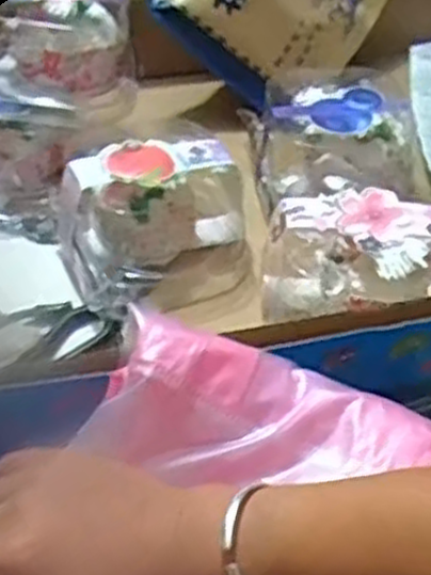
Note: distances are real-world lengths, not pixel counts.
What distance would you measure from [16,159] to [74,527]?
35.6cm

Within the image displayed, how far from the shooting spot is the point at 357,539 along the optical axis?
0.31 meters

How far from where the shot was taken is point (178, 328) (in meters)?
0.42

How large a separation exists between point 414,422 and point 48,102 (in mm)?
372

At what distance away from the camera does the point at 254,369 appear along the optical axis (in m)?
0.43

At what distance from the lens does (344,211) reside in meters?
0.55

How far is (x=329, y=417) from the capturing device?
417 millimetres

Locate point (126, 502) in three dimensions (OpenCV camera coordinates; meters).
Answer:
(-0.039, 0.094, 0.365)

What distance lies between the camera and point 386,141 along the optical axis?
0.65 m

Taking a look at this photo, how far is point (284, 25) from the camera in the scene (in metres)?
0.71

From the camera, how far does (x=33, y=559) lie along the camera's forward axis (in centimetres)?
35.1

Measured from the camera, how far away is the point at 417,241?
530mm

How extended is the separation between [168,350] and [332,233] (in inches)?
6.72

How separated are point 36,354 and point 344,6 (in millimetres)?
419

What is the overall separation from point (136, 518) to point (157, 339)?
0.301ft

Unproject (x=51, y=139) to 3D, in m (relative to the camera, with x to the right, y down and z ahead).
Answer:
(-0.117, -0.105, 0.645)

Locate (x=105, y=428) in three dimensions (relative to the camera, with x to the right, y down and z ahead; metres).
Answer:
(-0.054, 0.070, 0.414)

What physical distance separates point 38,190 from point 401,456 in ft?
1.19
